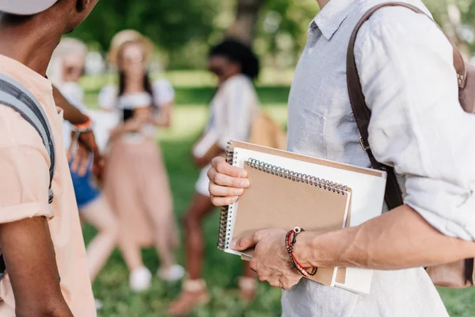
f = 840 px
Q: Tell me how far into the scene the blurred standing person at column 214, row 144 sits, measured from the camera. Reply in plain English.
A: Around 15.7ft.
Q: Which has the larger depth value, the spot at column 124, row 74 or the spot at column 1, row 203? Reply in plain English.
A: It's the spot at column 124, row 74.
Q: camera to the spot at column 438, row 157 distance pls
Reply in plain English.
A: About 7.1ft.
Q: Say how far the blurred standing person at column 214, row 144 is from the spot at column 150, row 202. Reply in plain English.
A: I'd say 2.7ft.
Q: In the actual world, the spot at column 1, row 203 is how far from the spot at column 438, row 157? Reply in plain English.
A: They're about 3.7ft apart.
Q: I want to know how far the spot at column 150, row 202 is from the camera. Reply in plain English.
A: Its depth is about 17.6ft.
